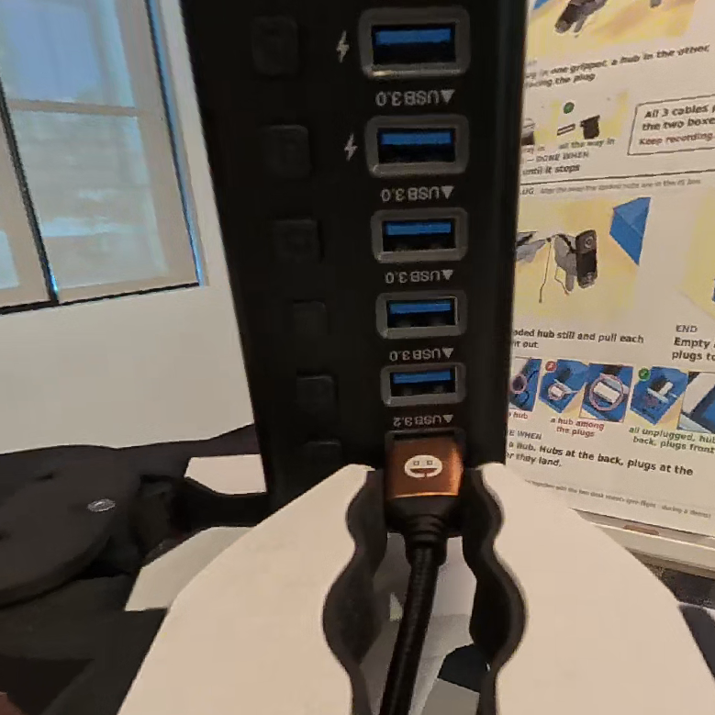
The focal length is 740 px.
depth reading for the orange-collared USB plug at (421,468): 14.0 centimetres.
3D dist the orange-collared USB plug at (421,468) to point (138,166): 355.8 centimetres.
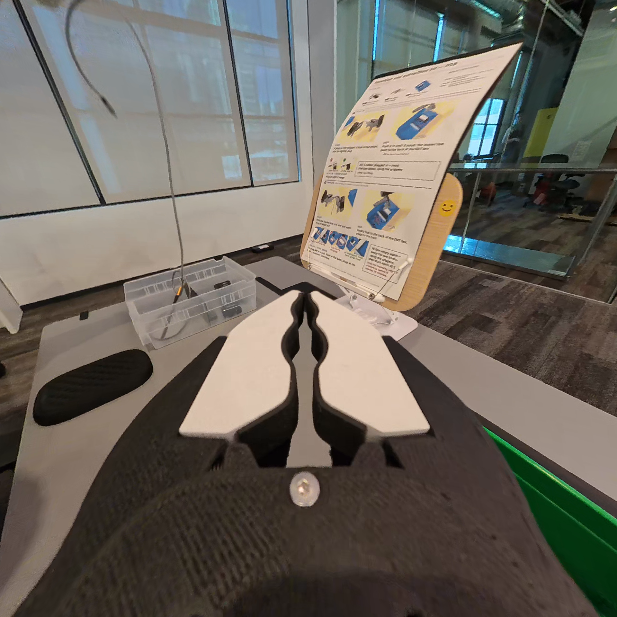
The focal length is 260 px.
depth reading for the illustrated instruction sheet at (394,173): 46.1 centimetres.
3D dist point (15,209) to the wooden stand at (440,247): 315.2 centimetres.
